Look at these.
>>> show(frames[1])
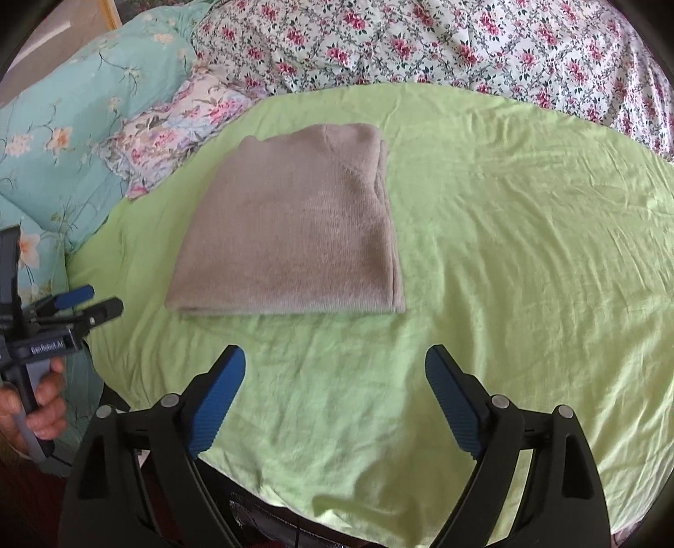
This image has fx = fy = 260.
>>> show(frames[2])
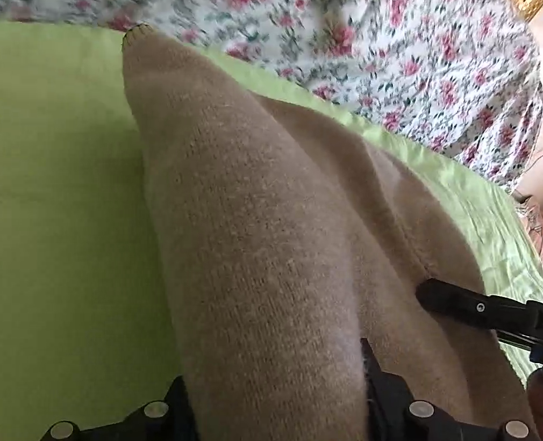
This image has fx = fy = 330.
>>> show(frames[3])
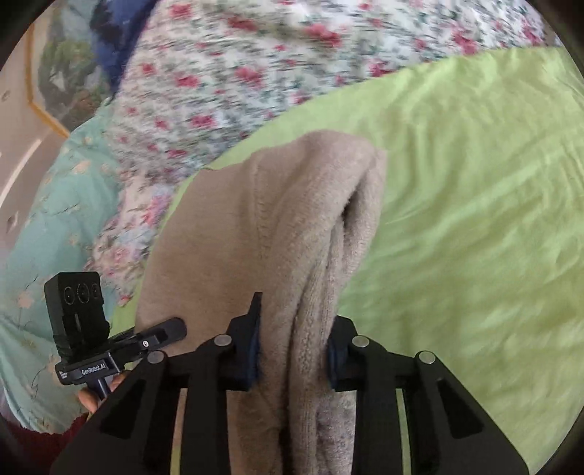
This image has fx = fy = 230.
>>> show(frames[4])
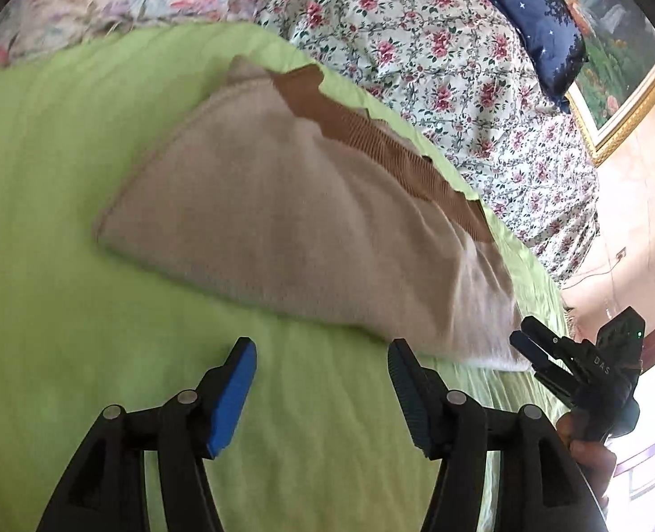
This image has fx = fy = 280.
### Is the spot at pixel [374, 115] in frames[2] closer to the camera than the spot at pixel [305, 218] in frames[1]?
no

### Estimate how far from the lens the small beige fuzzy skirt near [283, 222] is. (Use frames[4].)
6.3 inches

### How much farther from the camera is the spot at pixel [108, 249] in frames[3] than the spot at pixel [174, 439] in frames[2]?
18.2 inches

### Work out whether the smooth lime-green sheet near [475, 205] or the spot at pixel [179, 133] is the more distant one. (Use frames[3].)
the spot at pixel [179, 133]

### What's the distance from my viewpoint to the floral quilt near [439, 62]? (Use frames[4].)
14.6 inches

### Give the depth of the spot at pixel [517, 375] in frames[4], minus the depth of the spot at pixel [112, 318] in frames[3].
-9.6 inches

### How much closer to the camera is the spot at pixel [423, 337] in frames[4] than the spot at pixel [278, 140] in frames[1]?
6.7 inches

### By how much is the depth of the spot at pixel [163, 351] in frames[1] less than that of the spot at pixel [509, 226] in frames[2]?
13.9 inches

